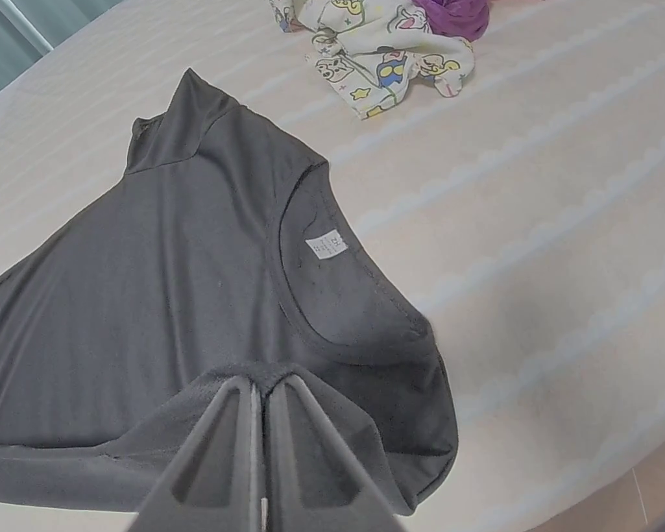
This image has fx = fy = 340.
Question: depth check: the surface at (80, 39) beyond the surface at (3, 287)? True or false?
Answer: true

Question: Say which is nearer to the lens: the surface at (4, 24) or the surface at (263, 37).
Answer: the surface at (263, 37)

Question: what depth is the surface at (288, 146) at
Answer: 12.2 inches

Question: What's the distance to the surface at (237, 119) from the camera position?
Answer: 13.1 inches

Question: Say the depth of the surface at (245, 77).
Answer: 15.4 inches

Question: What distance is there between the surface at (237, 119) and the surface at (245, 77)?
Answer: 4.3 inches

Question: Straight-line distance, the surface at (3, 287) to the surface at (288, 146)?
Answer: 17.7 inches

